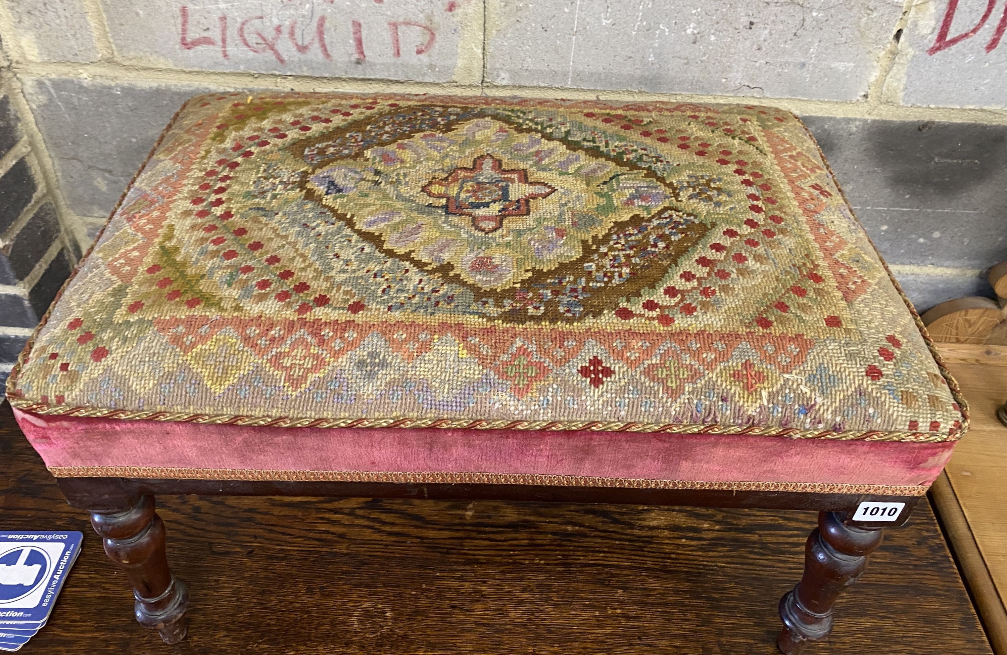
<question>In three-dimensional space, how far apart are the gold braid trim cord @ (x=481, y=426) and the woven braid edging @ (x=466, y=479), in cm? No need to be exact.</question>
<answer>around 7 cm</answer>
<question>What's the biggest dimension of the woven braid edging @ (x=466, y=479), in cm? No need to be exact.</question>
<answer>around 64 cm</answer>
